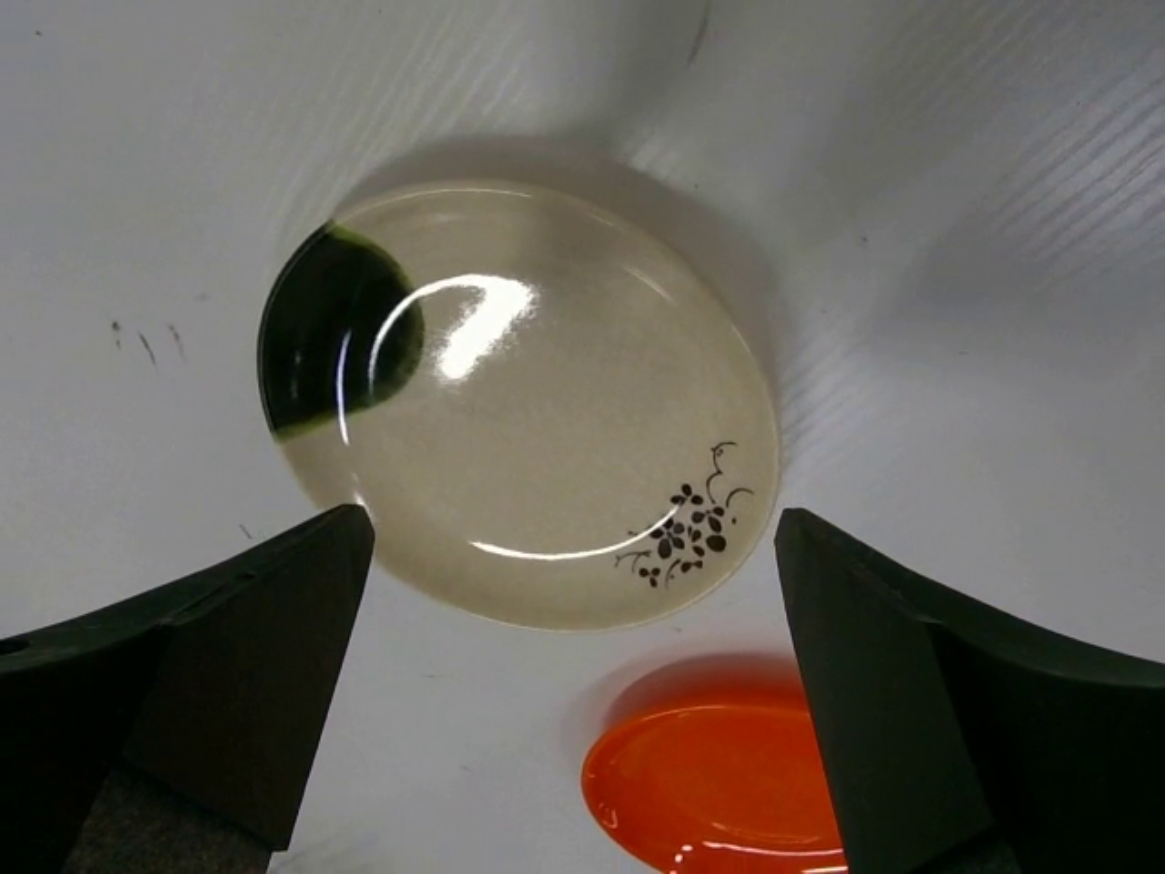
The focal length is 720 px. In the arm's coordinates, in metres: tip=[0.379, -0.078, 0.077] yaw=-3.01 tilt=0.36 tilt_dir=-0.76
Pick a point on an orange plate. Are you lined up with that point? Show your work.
Orange plate: at (705, 783)
Where the gripper would land: (631, 380)
Gap right in the picture ≈ 0.036 m
Gap up in the picture ≈ -0.192 m
Picture right, in the arm's axes = (cos(yaw), sin(yaw)) = (cos(-3.01), sin(-3.01)) = (-0.991, -0.131)
Picture up, in the arm's axes = (-sin(yaw), cos(yaw)) = (0.131, -0.991)
Move = gap right · picture right + gap up · picture up = 0.036 · (-0.991, -0.131) + (-0.192) · (0.131, -0.991) = (-0.061, 0.186) m
Goal = tip + move = (0.379, -0.078) + (-0.061, 0.186) = (0.318, 0.108) m
Distance to move = √((-0.061)² + 0.186²) = 0.196 m
Lined up (within 0.02 m)? 0.196 ≥ 0.02, so no
